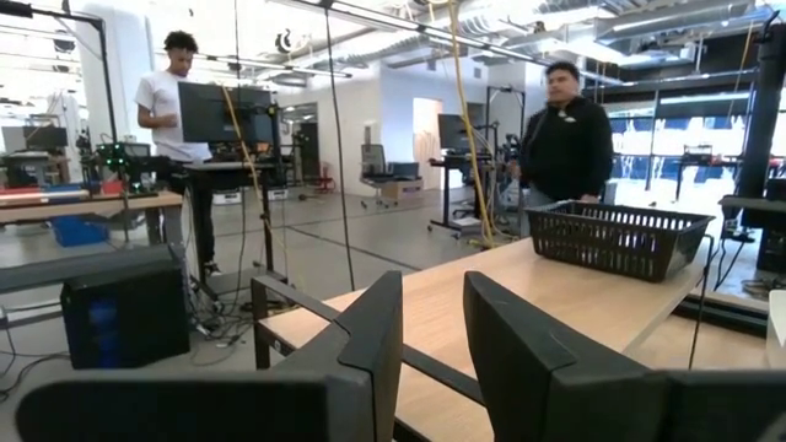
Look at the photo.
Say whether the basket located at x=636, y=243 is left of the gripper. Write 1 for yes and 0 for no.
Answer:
0
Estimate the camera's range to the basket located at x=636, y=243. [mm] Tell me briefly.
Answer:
About 361 mm.
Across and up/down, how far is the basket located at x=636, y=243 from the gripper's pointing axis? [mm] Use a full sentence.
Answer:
Move the gripper 209 mm to the right and 84 mm down.
